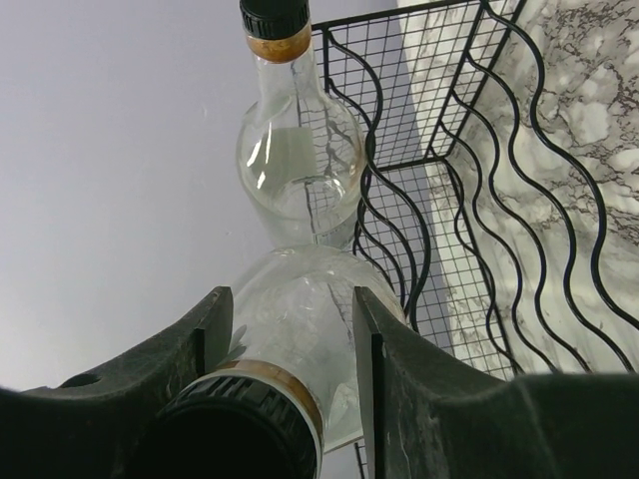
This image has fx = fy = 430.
Is the surface at (13,386) more than 30 cm from where the picture was taken? (Y/N)
=> Y
What margin of depth does the surface at (109,353) have over the surface at (295,61)?
=> ~36.1 cm
Distance of the surface at (507,296) from the lens?
=> ~36.0 cm
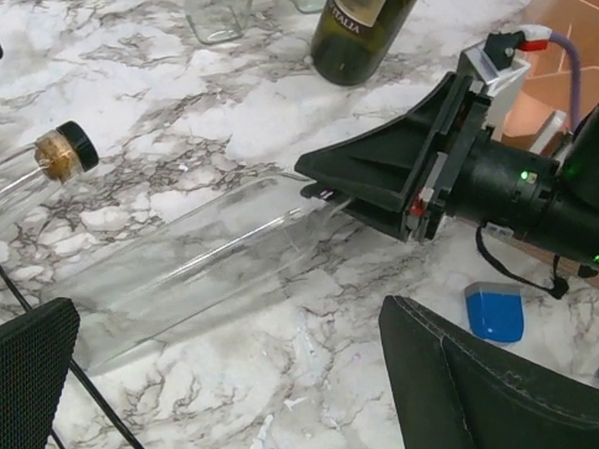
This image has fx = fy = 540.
Is the surface at (419,61) more than 40 cm from where the picture was taken? (Y/N)
=> Y
What margin of depth does the surface at (510,331) have over the surface at (115,363)?
=> ~7.6 cm
Distance of the surface at (319,226) from the lens?
=> ~48.7 cm
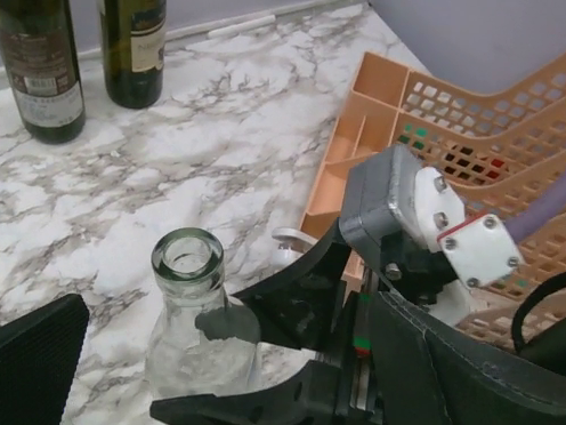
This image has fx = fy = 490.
Is the surface at (558,263) more than 70 cm from where the picture was taken? (Y/N)
=> N
Distance of the surface at (50,289) from the lens?
=> ~48.6 cm
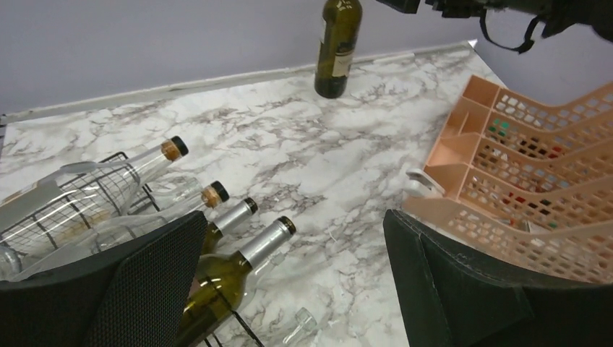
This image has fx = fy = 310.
Is the surface at (290,324) more than 30 cm from where the picture was taken? (Y/N)
=> Y
Distance of the surface at (215,14) from the lens?
=> ~60.5 cm
